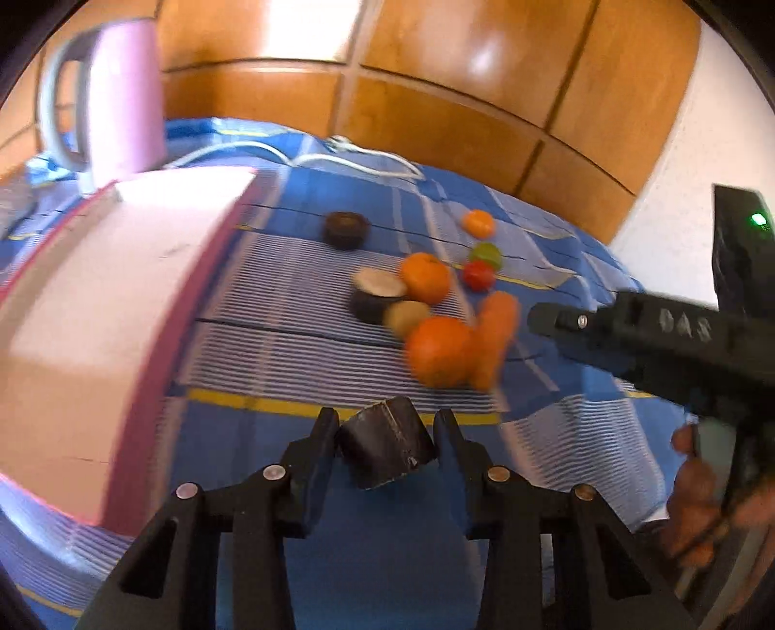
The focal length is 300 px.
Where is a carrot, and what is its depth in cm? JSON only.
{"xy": [494, 337], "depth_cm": 17.9}
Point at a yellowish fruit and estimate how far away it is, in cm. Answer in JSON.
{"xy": [407, 315], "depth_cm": 16.7}
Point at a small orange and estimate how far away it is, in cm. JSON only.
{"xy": [478, 223], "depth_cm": 31.1}
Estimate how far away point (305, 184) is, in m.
0.283
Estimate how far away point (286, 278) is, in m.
0.191
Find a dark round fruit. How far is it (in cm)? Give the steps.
Position in the image: (345, 230)
Edge pixels: (322, 225), (368, 236)
Apparent span = sqrt((368 - 322)**2 + (236 - 225)**2) = 47 px
True span ~ 3.7 cm
Depth = focal length * true span / apparent span = 300 * 3.7 / 47 = 23.6 cm
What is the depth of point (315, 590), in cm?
7.8
